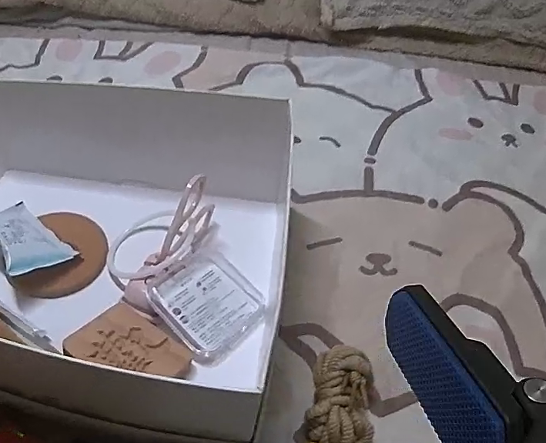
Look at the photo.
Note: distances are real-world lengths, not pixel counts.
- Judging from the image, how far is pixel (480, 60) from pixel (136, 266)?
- 68.5 cm.
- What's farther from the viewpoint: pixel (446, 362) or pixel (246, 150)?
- Pixel (246, 150).
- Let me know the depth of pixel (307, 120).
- 59.4 cm.
